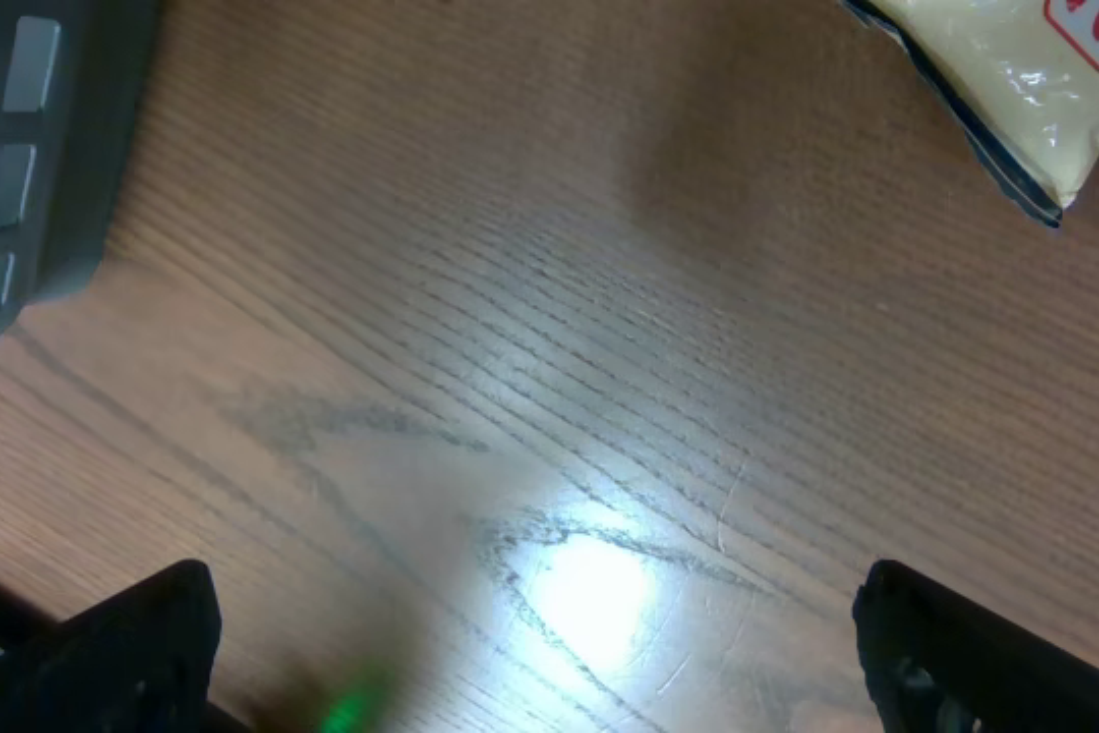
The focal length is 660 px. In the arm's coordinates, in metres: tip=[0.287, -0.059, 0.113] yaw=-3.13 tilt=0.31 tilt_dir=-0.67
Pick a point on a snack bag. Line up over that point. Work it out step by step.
Snack bag: pixel (1047, 70)
Spot straight below the gripper: (618, 377)
Offset right in the picture ≈ 0.086 m
Offset up in the picture ≈ 0.082 m
Picture right, in the arm's axes = (cos(yaw), sin(yaw)) = (cos(-3.13), sin(-3.13)) = (-1.000, -0.012)
Picture up, in the arm's axes = (-sin(yaw), cos(yaw)) = (0.012, -1.000)
Move = offset right * picture right + offset up * picture up = 0.086 * (-1.000, -0.012) + 0.082 * (0.012, -1.000) = (-0.085, -0.083) m
New position = tip + move = (0.287, -0.059) + (-0.085, -0.083) = (0.202, -0.142) m
Length of the move = sqrt((-0.085)^2 + (-0.083)^2) = 0.119 m
Lined up before moving (within 0.02 m)? 0.119 >= 0.02, so no
